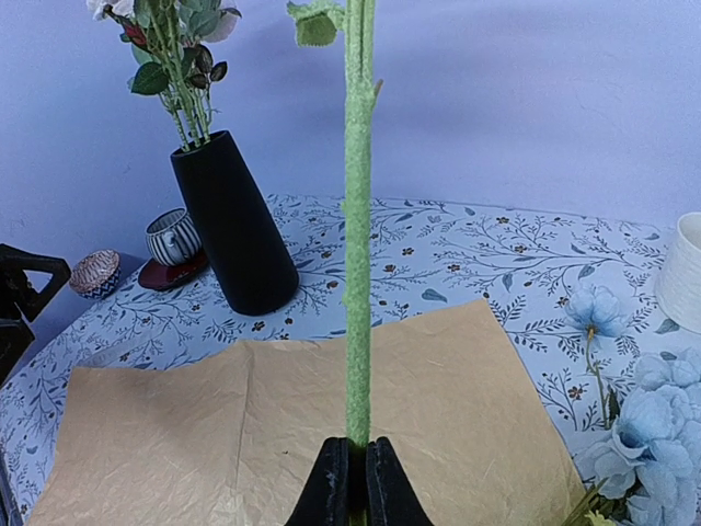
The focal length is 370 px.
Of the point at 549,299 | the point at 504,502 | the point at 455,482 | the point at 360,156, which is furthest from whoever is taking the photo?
the point at 549,299

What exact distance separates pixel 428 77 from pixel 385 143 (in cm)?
13.4

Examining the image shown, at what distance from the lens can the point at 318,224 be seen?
2.026ft

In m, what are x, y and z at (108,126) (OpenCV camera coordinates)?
(-0.491, -0.271, 0.609)

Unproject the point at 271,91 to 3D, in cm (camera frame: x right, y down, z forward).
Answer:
(-15.0, -31.2, 62.9)

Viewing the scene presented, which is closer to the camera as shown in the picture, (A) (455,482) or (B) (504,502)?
(B) (504,502)

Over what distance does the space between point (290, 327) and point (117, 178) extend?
0.531 meters

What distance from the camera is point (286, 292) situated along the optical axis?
0.449 m

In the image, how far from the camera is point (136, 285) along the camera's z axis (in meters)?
0.602

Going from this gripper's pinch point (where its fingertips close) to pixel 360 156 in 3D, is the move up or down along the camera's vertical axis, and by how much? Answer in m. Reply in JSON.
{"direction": "up", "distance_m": 0.078}

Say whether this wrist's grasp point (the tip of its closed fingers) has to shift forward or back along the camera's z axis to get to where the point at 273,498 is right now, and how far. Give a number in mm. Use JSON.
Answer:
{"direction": "forward", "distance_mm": 144}

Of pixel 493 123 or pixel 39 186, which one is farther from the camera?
pixel 39 186

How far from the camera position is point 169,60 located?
0.267 m

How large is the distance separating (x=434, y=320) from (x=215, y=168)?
0.891 ft

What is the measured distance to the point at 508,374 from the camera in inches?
11.48

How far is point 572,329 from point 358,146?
31.8 centimetres

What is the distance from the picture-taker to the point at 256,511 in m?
0.228

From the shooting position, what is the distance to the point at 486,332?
0.338 meters

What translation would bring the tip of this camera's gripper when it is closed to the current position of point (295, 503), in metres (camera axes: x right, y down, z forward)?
(-0.044, 0.127, 0.141)

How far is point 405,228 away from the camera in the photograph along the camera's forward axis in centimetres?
53.7

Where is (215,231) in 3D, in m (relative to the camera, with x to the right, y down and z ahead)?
(-0.148, -0.032, 0.384)

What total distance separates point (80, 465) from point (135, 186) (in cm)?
57.6

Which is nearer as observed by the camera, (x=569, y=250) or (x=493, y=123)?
(x=569, y=250)

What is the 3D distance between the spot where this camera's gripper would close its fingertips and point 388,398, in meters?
0.224

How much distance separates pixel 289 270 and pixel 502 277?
252 mm

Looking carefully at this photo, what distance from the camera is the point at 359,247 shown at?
98 mm

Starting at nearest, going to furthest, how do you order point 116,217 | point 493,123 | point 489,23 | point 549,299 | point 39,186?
1. point 549,299
2. point 489,23
3. point 493,123
4. point 39,186
5. point 116,217
